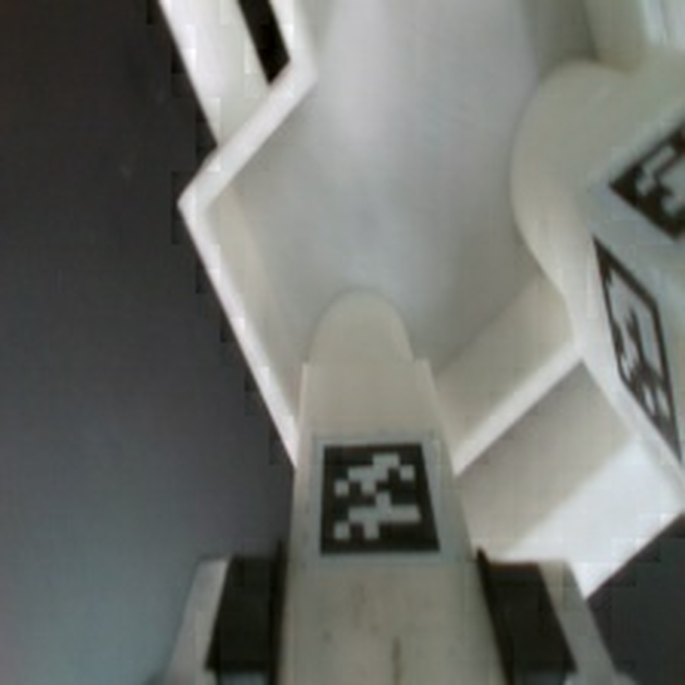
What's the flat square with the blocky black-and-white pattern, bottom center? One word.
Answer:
Marker
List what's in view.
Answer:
White parts, black-and-white markers, gripper jaws, dark surface
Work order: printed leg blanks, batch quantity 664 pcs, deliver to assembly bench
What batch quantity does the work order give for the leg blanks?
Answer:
664 pcs
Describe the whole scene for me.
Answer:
A gripper at the bottom of the frame holds a pale part with a square marker on it, its rounded end over a white, angular, walled piece. Another pale part with markers sits at the right. The surface underneath is dark and the image is a bit blurry.
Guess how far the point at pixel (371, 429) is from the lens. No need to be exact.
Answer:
about 0.09m
